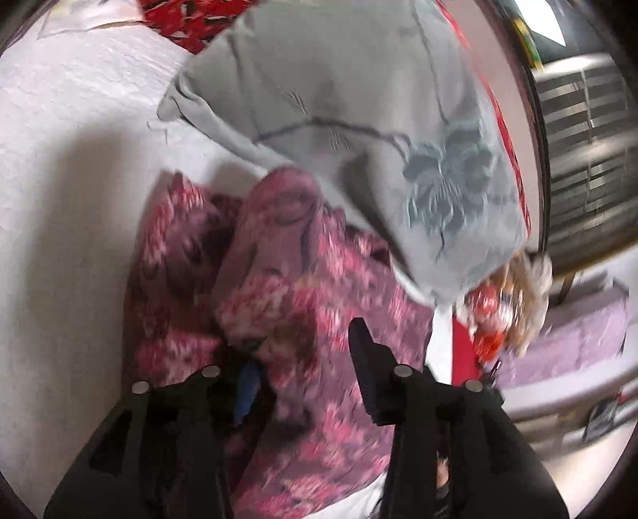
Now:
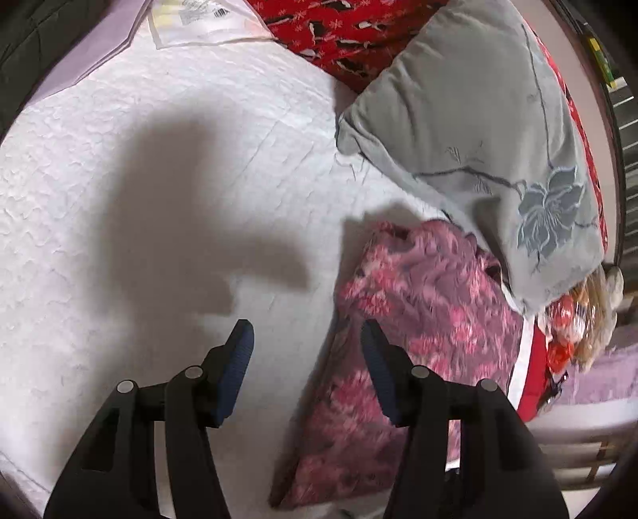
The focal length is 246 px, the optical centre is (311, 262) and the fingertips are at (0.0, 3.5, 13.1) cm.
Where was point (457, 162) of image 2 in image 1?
[302, 113]
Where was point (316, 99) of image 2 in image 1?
[154, 71]
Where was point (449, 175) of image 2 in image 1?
[296, 132]
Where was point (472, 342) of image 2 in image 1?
[342, 336]
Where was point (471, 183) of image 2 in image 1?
[327, 140]
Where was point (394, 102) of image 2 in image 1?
[222, 54]
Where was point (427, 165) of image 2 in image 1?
[261, 118]
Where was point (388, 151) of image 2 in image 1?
[214, 110]
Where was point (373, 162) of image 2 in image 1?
[196, 126]
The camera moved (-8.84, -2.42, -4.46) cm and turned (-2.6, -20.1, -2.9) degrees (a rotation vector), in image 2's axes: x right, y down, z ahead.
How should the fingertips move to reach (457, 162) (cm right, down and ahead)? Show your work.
Match in image 1: (302, 113)
Lens distortion: large, but it has little effect on this depth
Without the rotation = (302, 113) rotated by (2.6, 20.1, 2.9) degrees = (401, 90)
Parallax in y = 90 - 162 = -72 px
Pixels from centre = 90 - 262 = -172 px
Depth = (focal length × move down - pixels from centre × move ahead) / parallax = (246 × (-2.42) - (-172) × (-4.46)) / (-72) = (-595.32 - 767.12) / (-72) = -1362.44 / (-72) = 18.9 cm
Right of the camera ≈ 13.8 cm
Down from the camera ≈ -9.5 cm
Offset = (right, down, depth) - fingertips = (13.8, -9.5, 18.9) - (0.0, 3.5, 13.1) = (13.8, -13.0, 5.8) cm
If I closed now, would that point be between the fingertips? no
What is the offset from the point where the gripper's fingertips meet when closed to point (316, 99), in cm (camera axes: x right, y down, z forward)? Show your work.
Match in image 1: (154, 71)
Lens distortion: too large to triangulate
Estimated depth ≈ 22.6 cm
Right of the camera ≈ 0.5 cm
Down from the camera ≈ -17.8 cm
Offset = (right, down, depth) - fingertips = (0.5, -17.8, 22.6) - (0.0, 3.5, 13.1) = (0.5, -21.3, 9.5) cm
If I closed now, would that point be between the fingertips? no
